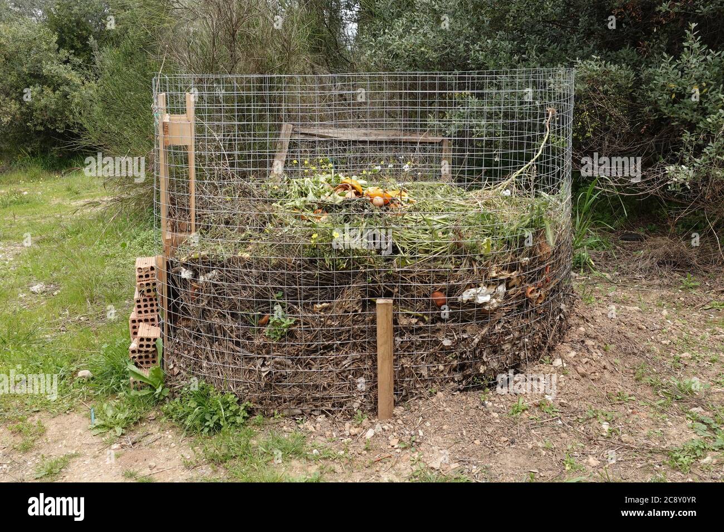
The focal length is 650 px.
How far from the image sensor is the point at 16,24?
1421 centimetres

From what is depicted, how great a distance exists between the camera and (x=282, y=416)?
12.8 feet

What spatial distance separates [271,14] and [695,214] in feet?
17.7

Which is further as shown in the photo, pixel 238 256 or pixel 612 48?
pixel 612 48

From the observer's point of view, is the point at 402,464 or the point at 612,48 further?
the point at 612,48

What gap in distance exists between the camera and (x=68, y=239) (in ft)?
26.1

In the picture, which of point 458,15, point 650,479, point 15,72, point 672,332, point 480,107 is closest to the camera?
point 650,479

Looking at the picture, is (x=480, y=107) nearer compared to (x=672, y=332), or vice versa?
(x=672, y=332)

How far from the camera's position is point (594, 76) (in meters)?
6.29

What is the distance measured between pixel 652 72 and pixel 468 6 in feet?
7.49

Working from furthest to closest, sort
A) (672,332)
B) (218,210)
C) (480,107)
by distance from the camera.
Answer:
(480,107)
(672,332)
(218,210)

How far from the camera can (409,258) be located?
3.87 m

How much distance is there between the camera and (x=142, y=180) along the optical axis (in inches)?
320

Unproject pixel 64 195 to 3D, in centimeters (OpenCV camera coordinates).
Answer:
(-502, -119, 1090)

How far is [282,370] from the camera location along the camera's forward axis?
387 centimetres

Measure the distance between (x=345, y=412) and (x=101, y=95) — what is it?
6880 mm

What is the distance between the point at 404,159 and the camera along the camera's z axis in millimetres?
6527

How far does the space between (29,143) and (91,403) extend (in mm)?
11901

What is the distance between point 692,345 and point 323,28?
6.61 metres

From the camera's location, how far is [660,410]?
3992mm

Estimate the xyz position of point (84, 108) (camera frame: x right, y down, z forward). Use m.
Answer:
(-4.76, -2.71, 11.06)

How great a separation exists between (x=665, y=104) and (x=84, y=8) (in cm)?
1326

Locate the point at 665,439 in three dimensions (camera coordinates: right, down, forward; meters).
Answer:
(1.74, 1.00, 3.70)
